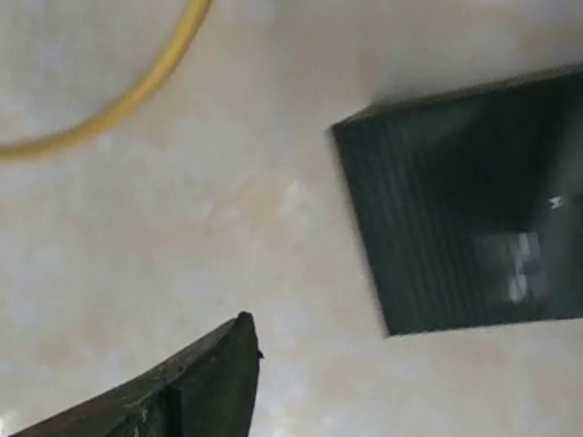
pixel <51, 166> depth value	304 mm
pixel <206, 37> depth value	249 mm
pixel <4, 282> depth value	340 mm
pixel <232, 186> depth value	263 mm
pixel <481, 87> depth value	203 mm
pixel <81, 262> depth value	313 mm
